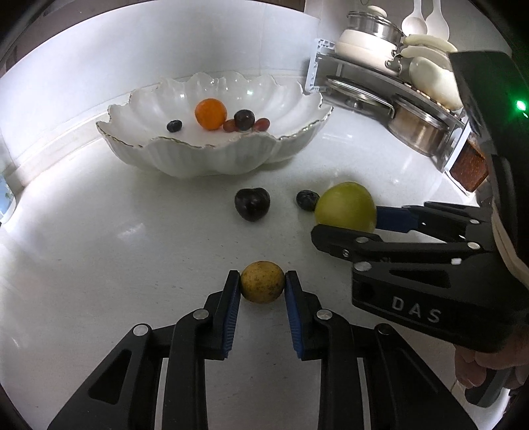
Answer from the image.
If the camera fired its flash, would the blueberry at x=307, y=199 catch less of that light than the small yellow-brown fruit at x=263, y=278? Answer: Yes.
If the lens is focused on the orange fruit at x=210, y=112, should I tell the photographer to turn the focus farther or nearer to sharpen the small yellow-brown fruit at x=263, y=278? Answer: Nearer.
Numbering them 1 and 2 from the right in this photo, which gets number 1, the orange fruit at x=210, y=112 or the blueberry? Answer: The blueberry.
If the camera panned right, would the white scalloped bowl at x=136, y=135's distance from the centre of the view grow? Answer: Yes.
Rotate the picture 90 degrees anticlockwise: which edge, top or bottom, is the white scalloped bowl at x=136, y=135 now closer to? Answer: Bottom.
